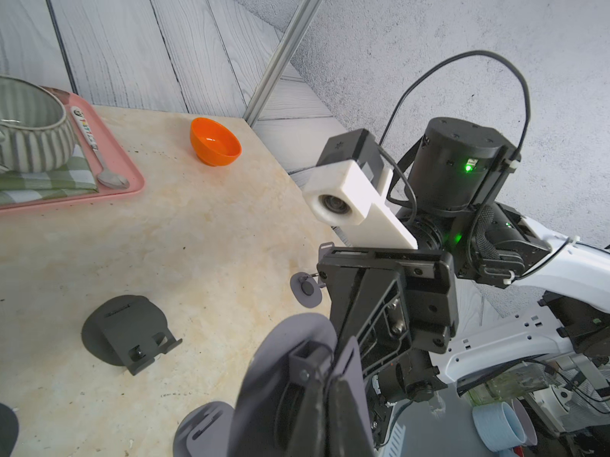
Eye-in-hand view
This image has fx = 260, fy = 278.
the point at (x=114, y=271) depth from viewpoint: 0.37 metres
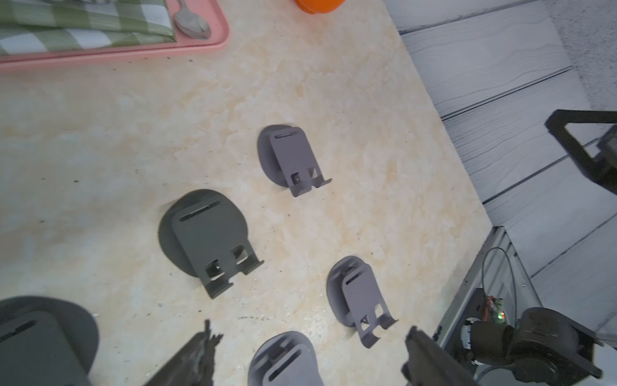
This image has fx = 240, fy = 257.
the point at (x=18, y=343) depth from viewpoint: 0.16 metres
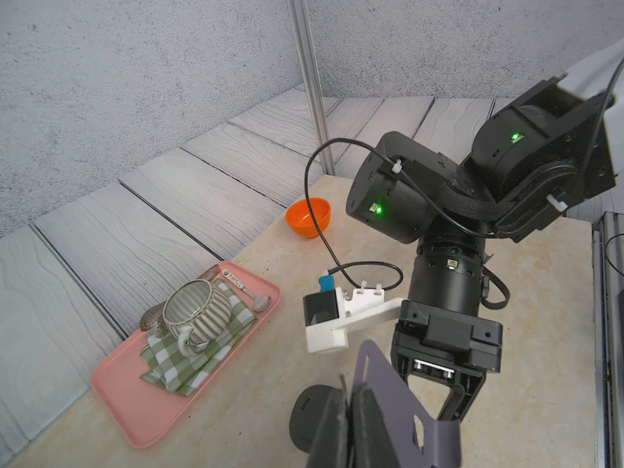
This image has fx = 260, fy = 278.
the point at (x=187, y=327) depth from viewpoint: 0.43 metres
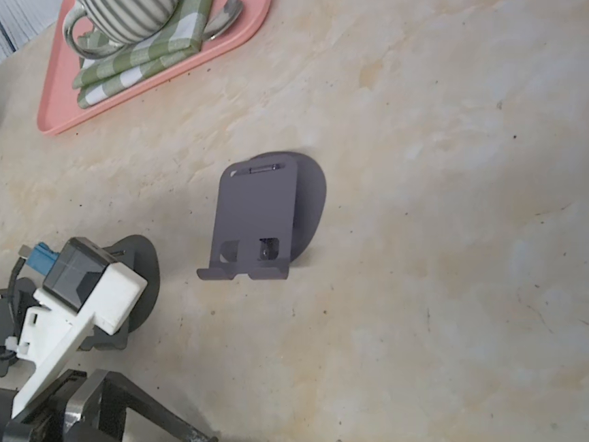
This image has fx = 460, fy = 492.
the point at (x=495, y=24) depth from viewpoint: 0.30 metres
